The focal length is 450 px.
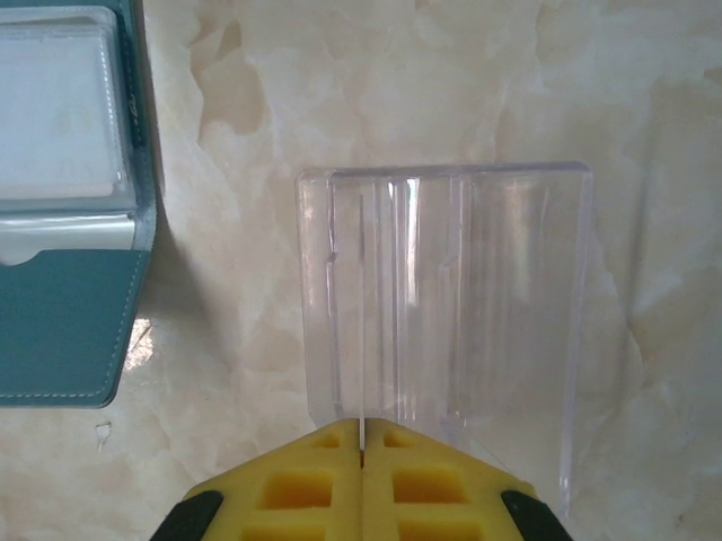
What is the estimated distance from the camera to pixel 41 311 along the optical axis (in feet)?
0.509

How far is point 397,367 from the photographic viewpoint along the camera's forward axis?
7.31 inches

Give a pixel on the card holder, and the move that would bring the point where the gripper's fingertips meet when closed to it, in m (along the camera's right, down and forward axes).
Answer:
(68, 327), offset (-0.102, -0.017, 0.058)

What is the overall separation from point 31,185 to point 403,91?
143mm

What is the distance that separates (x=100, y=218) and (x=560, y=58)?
0.180 m

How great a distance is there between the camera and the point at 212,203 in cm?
17.5

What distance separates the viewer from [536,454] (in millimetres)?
191

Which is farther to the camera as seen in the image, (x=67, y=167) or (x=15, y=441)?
(x=15, y=441)

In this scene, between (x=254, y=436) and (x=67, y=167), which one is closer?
(x=67, y=167)

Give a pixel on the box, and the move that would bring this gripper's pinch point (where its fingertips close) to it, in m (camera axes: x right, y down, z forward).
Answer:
(451, 293), offset (0.036, -0.028, 0.085)

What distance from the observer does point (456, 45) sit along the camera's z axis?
15.9 cm

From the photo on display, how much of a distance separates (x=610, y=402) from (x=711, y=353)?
0.044 m

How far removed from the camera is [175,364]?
0.190m

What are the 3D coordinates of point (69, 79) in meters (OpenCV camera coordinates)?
(-0.103, -0.069, 0.155)

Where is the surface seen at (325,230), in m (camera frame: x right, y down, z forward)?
(-0.014, -0.018, 0.175)

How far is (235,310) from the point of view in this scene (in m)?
0.184

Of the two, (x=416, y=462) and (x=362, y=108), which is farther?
(x=362, y=108)

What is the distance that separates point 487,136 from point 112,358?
0.153m

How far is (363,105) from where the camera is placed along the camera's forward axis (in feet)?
0.541
